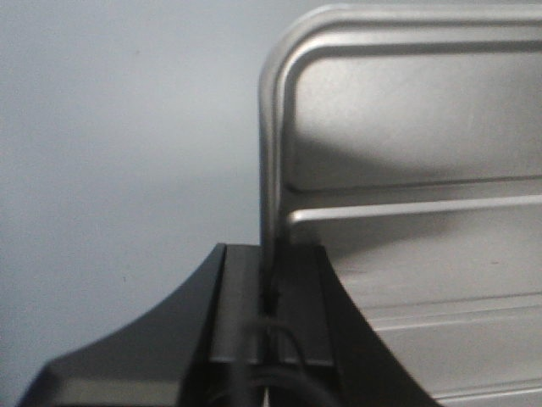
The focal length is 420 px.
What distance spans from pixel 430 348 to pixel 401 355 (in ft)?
0.035

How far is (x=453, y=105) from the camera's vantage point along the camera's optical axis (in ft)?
0.382

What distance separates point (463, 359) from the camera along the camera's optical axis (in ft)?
0.506

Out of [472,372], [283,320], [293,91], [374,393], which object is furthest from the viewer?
[472,372]

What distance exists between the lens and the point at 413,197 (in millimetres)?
122

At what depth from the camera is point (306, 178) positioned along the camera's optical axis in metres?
0.118

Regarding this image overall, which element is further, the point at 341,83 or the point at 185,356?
the point at 341,83

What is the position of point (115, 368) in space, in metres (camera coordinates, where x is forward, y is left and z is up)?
(0.062, 0.021, -0.027)

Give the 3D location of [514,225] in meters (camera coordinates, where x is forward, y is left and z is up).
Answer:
(0.129, -0.077, -0.012)

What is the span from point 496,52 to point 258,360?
0.097m

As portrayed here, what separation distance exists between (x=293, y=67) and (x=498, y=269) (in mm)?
94

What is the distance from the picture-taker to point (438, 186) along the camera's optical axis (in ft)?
0.402

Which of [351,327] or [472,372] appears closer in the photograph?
[351,327]

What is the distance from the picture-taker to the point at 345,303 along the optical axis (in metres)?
0.092

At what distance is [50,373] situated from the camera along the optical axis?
5.9 cm

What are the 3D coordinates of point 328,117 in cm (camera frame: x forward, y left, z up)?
(11.2, -1.8, 1.8)

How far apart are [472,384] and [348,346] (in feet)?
0.390

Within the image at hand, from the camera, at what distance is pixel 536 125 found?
118 mm

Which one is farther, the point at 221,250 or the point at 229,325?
the point at 221,250

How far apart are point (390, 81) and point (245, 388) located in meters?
0.082

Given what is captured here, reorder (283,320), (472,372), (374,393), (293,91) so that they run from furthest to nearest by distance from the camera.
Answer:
(472,372) → (293,91) → (283,320) → (374,393)

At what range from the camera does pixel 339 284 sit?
10.0 cm
